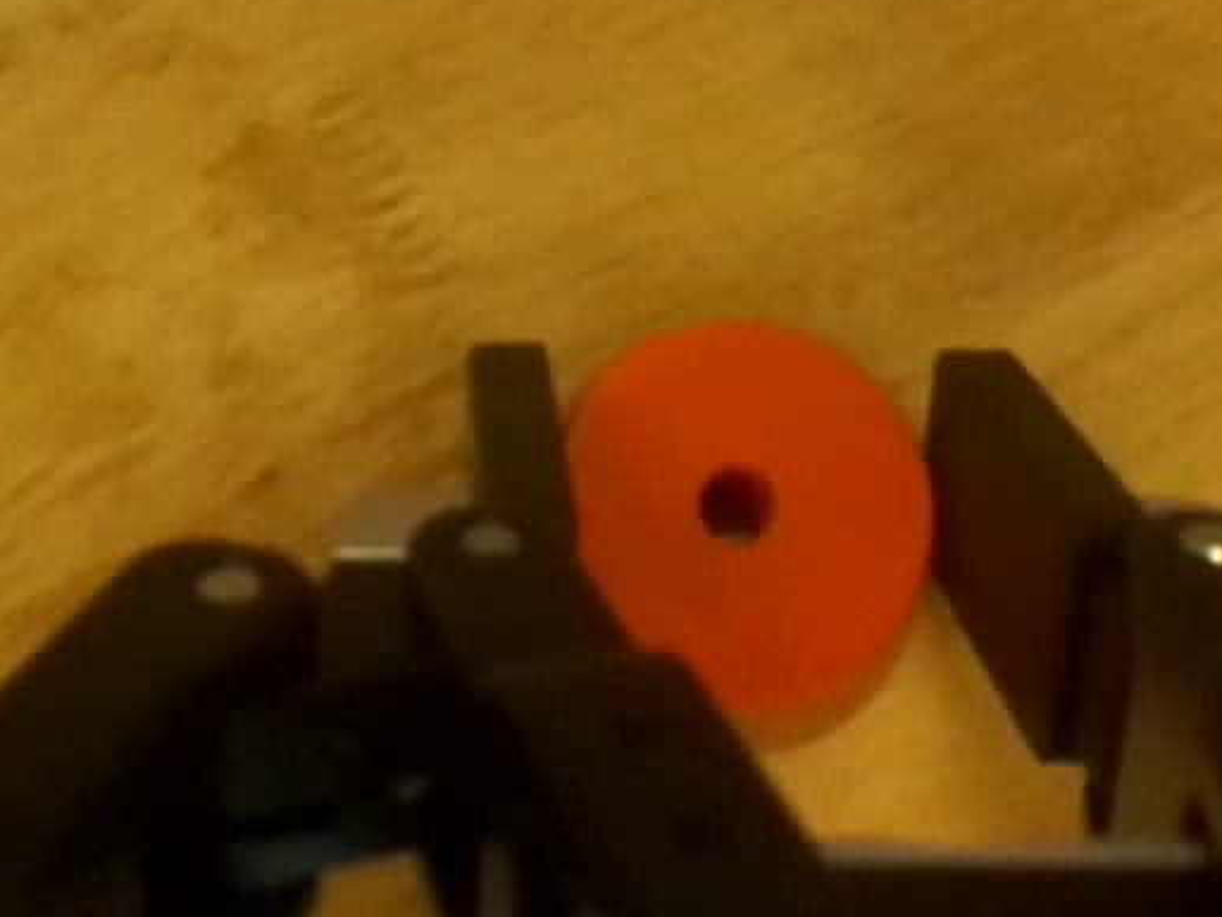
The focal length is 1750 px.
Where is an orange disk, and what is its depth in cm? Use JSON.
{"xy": [756, 594], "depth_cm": 16.6}
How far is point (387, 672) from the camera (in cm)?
11.8
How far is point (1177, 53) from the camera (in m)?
0.194
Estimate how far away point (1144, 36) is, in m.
0.195
